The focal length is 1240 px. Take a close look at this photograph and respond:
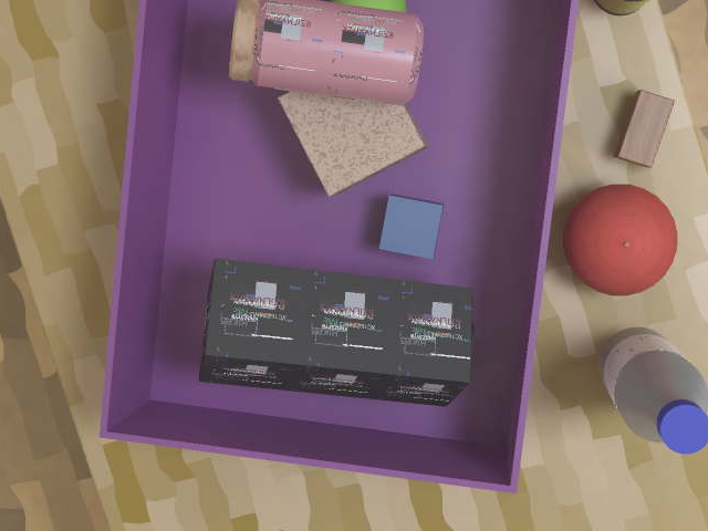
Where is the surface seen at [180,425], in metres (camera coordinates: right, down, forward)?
(-0.130, 0.120, 0.932)

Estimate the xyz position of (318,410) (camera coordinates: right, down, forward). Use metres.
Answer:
(-0.029, 0.117, 0.992)

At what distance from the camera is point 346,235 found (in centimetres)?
97.7

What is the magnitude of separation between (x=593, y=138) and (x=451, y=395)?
23.1cm

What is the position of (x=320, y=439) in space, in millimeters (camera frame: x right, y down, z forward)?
(-25, 132, 935)

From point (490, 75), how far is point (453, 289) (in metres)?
0.181

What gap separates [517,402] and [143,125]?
33.7 centimetres

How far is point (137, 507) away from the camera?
1018 millimetres

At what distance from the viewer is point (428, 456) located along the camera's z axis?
0.921 meters

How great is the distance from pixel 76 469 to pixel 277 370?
0.904 metres

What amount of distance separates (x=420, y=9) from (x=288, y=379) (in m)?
0.305

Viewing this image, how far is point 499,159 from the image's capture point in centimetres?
96.0

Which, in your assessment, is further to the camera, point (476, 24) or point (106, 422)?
point (476, 24)

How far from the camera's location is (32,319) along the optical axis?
1.668 metres

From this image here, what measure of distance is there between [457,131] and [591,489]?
0.302m

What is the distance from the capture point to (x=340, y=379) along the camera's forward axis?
2.870ft

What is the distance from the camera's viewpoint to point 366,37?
0.822 metres

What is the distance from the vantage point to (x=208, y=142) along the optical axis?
0.982 m

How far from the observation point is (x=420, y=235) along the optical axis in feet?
3.052
